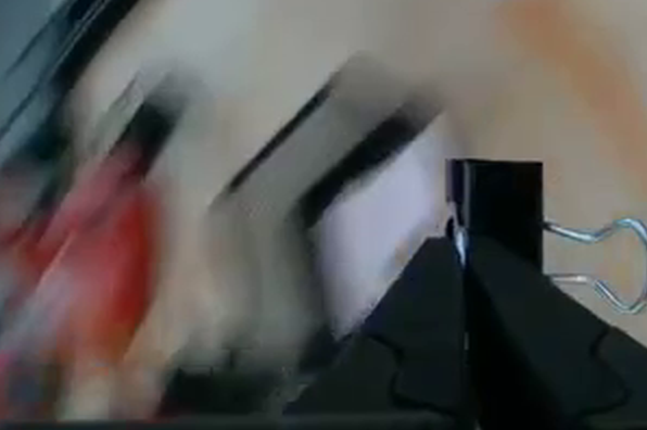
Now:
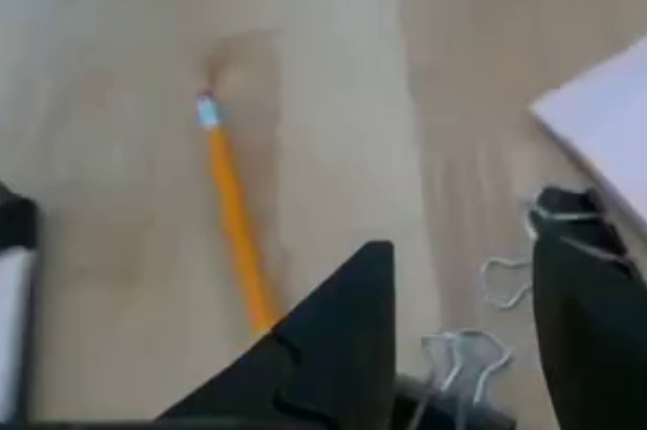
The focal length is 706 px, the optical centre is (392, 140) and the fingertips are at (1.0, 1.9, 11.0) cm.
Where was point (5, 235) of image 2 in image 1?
[412, 123]
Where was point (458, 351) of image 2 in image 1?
out of view
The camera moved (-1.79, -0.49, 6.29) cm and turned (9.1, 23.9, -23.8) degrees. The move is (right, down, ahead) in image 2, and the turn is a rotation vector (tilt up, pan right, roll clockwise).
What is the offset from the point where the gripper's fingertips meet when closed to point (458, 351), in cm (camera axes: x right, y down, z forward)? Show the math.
In image 1: out of view, so can't triangulate
Estimated depth ≈ 18.8 cm
Right of the camera = (x − centre x) × depth ÷ focal length = (458 − 392) × 18.8 ÷ 706 = 1.8 cm
Down from the camera = (y − centre y) × depth ÷ focal length = (351 − 140) × 18.8 ÷ 706 = 5.6 cm
From the fingertips = (right, down, depth) − fingertips = (1.8, 5.6, 18.8) − (1.0, 1.9, 11.0) = (0.8, 3.7, 7.8) cm
If I closed now, would that point be between the fingertips? no
